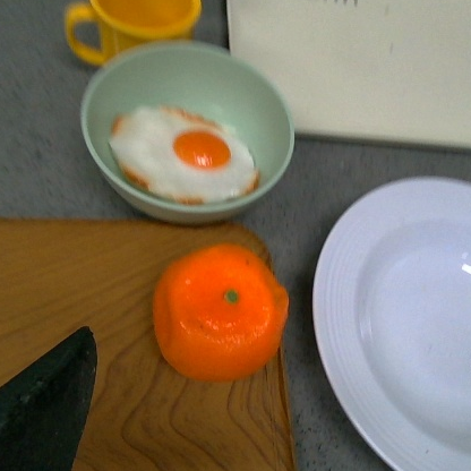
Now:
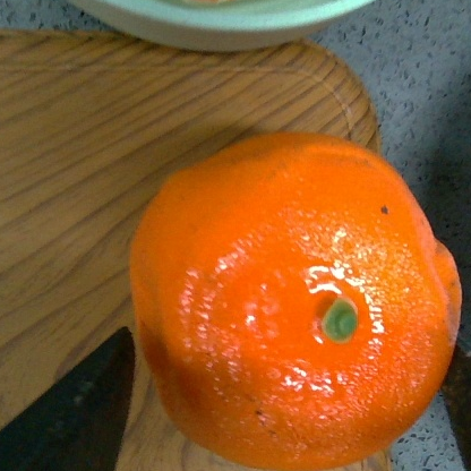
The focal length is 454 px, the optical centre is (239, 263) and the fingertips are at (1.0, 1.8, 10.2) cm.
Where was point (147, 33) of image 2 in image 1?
[161, 215]
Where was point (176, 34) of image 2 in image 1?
[174, 215]
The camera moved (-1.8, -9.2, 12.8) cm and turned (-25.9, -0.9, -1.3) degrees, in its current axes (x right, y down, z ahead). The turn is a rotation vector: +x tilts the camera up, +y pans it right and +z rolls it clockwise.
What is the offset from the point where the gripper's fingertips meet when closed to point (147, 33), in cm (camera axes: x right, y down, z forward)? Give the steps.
Match in image 1: (161, 215)
Lens distortion: small
Without the rotation = (161, 215) rotated by (25.9, 0.9, 1.3) degrees = (160, -22)
Disparity in y = -22 - 33 = -55 px
Pixels from centre = -22 - 263 = -285 px
Depth = (focal length * move down - pixels from centre * move ahead) / disparity = (454 * (-9.2) - (-285) * 12.8) / (-55) = (-4176.8 - (-3648)) / (-55) = -528.8 / (-55) = 9.6 cm
Right of the camera = (x - centre x) * depth / focal length = (147 - 239) * 9.6 / 454 = -1.9 cm
Down from the camera = (y - centre y) * depth / focal length = (33 - 263) * 9.6 / 454 = -4.9 cm
Offset = (right, down, depth) - fingertips = (-1.9, -4.9, 9.6) - (1.0, 1.8, 10.2) = (-2.9, -6.7, -0.6) cm
Is that point where the fingertips would close? no
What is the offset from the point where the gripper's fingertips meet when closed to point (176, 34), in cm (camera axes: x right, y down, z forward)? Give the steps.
Match in image 1: (174, 215)
Lens distortion: small
Without the rotation = (174, 215) rotated by (25.9, 0.9, 1.3) degrees = (175, -21)
Disparity in y = -21 - 34 = -55 px
Pixels from centre = -21 - 263 = -284 px
Depth = (focal length * move down - pixels from centre * move ahead) / disparity = (454 * (-9.2) - (-284) * 12.8) / (-55) = (-4176.8 - (-3635.2)) / (-55) = -541.6 / (-55) = 9.8 cm
Right of the camera = (x - centre x) * depth / focal length = (176 - 239) * 9.8 / 454 = -1.4 cm
Down from the camera = (y - centre y) * depth / focal length = (34 - 263) * 9.8 / 454 = -4.9 cm
Offset = (right, down, depth) - fingertips = (-1.4, -4.9, 9.8) - (1.0, 1.8, 10.2) = (-2.4, -6.7, -0.4) cm
Is that point where the fingertips would close? no
